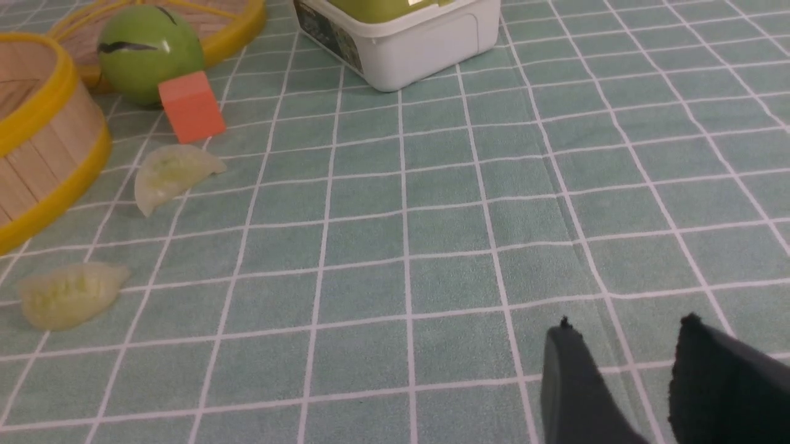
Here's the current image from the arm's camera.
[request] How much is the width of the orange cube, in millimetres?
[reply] 36
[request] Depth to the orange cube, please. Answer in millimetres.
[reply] 403
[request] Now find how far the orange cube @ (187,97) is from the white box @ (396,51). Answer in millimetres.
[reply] 155
